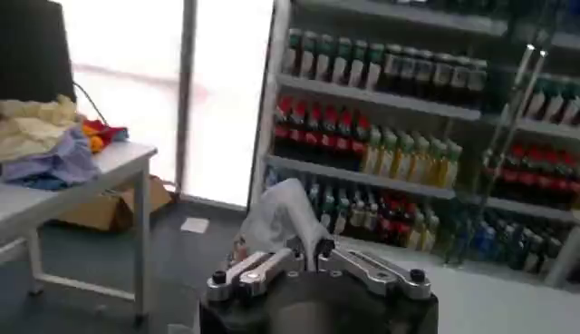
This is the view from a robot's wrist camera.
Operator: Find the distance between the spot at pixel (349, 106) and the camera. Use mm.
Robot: 1594
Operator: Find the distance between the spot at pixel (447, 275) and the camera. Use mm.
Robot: 608
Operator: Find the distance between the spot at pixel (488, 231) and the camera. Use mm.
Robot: 1375
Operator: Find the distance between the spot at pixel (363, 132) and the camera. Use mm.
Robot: 1328
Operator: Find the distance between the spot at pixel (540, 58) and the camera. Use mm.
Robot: 1051
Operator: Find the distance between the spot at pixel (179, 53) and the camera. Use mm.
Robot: 1883
